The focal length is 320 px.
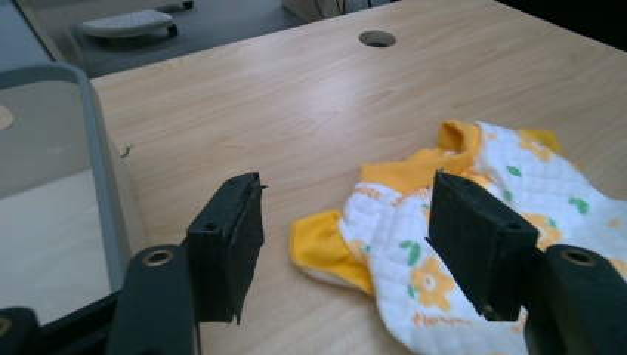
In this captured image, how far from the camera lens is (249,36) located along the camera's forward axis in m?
1.607

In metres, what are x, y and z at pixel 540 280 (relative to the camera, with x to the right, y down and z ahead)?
(0.046, 0.021, 0.064)

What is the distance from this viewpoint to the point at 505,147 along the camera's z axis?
240mm

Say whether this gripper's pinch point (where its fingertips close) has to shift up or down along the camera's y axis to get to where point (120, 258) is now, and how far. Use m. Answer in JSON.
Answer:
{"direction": "down", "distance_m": 0.021}

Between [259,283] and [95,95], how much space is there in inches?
6.02

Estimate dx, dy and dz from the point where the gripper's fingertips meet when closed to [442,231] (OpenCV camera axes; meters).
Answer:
(0.028, 0.008, -0.020)

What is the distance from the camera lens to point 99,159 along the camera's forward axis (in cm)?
14.5

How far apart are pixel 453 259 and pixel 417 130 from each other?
230 millimetres

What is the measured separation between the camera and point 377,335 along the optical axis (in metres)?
0.183

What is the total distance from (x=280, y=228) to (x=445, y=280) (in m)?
0.112

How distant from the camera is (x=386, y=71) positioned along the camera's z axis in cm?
36.8

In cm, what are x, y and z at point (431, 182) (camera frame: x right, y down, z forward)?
(8.5, 0.4, 23.4)

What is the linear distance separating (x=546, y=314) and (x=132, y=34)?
183.8 centimetres

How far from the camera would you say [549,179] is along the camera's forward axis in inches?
9.13

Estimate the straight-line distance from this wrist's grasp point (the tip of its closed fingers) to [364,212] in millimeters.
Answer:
105

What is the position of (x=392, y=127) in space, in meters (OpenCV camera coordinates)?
(0.074, -0.047, 0.302)

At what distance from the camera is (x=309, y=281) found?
203mm

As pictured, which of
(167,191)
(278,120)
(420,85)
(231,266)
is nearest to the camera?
(231,266)

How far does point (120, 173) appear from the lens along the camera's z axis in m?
0.198

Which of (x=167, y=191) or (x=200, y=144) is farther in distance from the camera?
(x=200, y=144)

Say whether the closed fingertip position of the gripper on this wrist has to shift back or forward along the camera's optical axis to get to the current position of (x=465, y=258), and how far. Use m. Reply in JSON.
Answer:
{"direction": "back", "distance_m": 0.032}

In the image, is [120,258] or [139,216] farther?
[139,216]

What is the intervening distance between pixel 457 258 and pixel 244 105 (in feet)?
0.916

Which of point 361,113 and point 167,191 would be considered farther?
point 361,113

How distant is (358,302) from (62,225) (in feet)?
0.699

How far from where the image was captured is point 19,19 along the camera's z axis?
37.28 inches

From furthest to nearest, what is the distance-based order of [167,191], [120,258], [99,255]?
[167,191] → [99,255] → [120,258]
